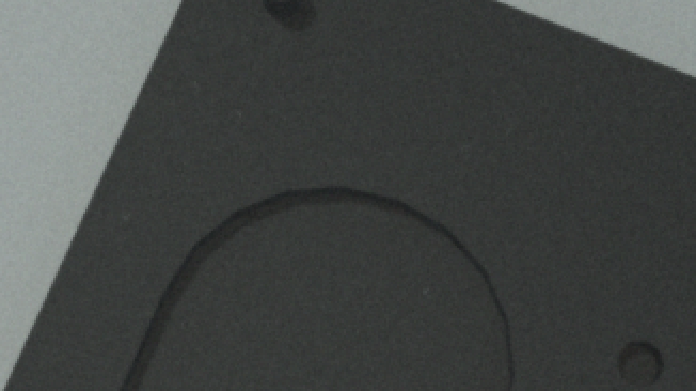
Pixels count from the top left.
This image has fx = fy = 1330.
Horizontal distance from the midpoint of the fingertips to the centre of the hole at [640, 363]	2.3 inches
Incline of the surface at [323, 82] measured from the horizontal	0°
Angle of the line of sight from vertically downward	15°
